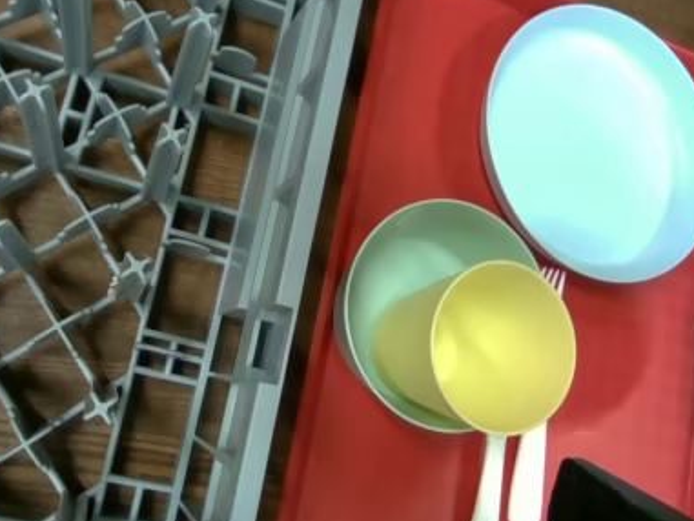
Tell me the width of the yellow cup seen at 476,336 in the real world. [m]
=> 0.087
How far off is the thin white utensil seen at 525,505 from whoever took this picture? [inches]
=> 13.6
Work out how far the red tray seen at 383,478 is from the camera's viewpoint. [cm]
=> 33.2
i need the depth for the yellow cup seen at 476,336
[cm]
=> 31.2
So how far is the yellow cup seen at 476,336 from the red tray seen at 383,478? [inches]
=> 3.8
